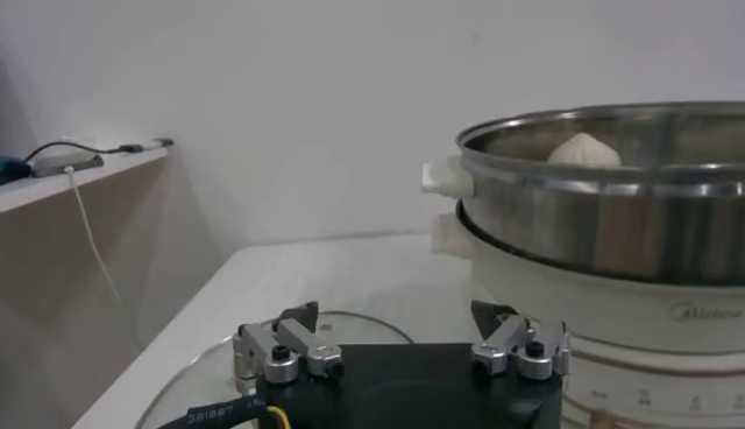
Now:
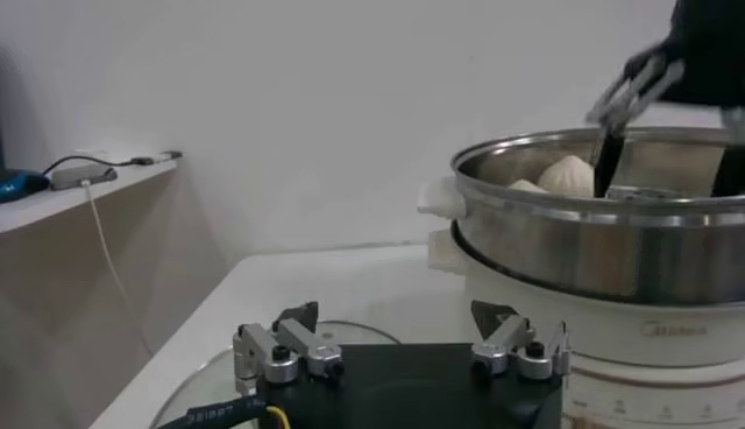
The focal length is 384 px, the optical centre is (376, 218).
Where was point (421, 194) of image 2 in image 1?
[425, 172]
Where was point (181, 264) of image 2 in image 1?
[174, 256]
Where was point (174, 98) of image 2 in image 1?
[163, 83]
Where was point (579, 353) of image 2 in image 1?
[599, 340]
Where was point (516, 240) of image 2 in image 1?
[529, 218]
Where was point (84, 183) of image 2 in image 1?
[67, 170]
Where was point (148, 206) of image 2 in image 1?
[139, 197]
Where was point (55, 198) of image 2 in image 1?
[36, 185]
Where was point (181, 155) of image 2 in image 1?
[172, 143]
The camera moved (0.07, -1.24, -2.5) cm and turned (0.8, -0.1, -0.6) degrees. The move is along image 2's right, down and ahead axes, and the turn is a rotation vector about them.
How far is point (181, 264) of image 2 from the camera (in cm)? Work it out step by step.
Match in image 1: (174, 256)
Lens distortion: small
Without the rotation = (174, 256) rotated by (-0.8, 0.1, 0.6) degrees = (174, 259)
Parallax in x = 174 − 181 = -7 px, too small to triangulate
Estimated depth ≈ 79.7 cm
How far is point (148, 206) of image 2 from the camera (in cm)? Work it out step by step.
Match in image 1: (139, 197)
Lens distortion: small
Without the rotation = (139, 197) rotated by (-0.8, 0.1, 0.6) degrees = (140, 200)
Parallax in x = 140 − 148 = -8 px, too small to triangulate
Estimated depth ≈ 76.2 cm
